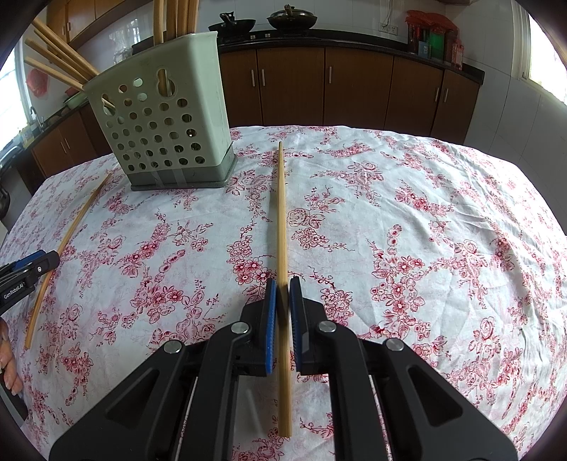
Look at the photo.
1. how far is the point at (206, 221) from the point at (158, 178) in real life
It comes to 0.088 metres.
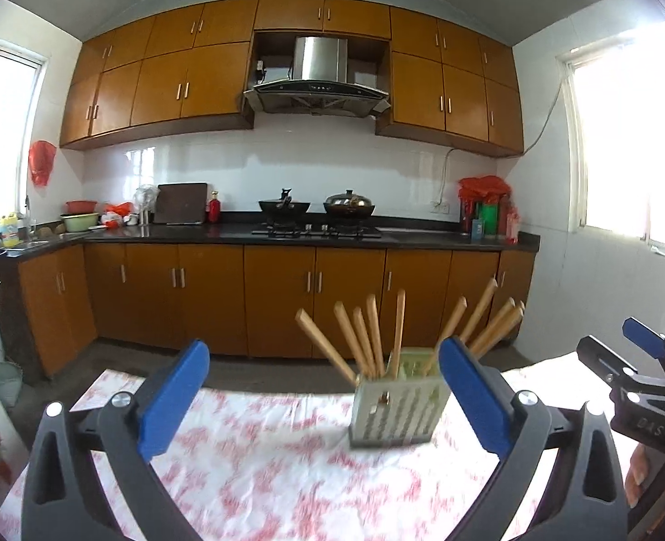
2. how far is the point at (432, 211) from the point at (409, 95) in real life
It comes to 0.916 metres.
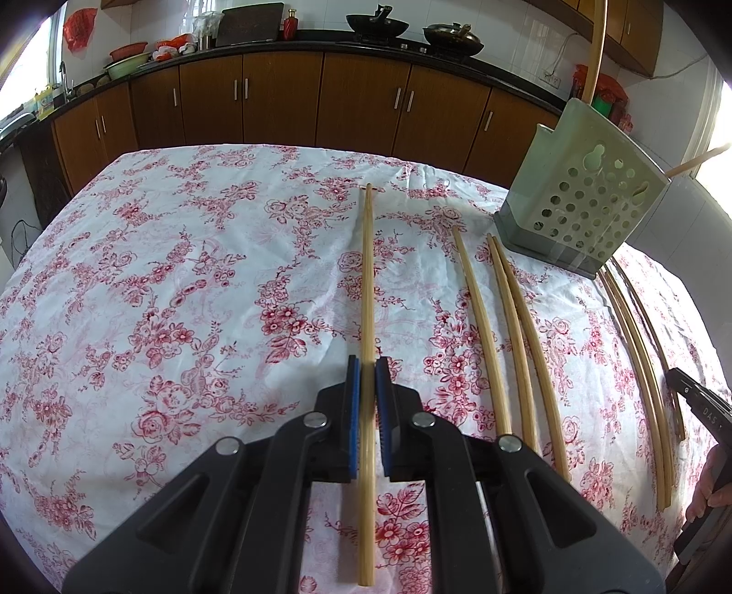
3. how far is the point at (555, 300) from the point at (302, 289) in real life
It comes to 0.192 metres.
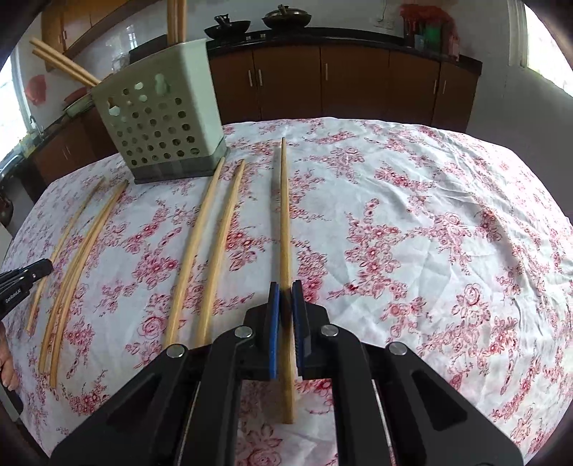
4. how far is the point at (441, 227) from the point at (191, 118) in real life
It comes to 0.244 metres.
